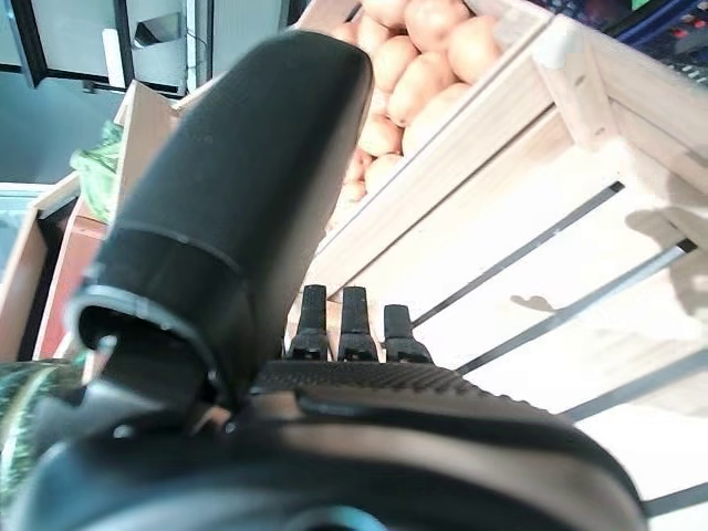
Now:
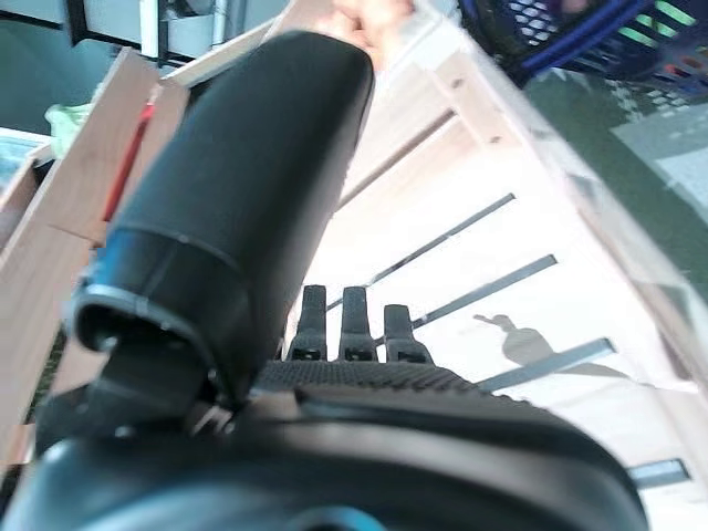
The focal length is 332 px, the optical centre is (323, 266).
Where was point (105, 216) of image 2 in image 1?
hidden
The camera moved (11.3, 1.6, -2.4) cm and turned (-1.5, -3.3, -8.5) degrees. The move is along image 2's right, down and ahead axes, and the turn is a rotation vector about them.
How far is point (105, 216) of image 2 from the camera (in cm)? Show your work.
In image 1: hidden, so can't triangulate
Depth by eye ≈ 42.4 cm
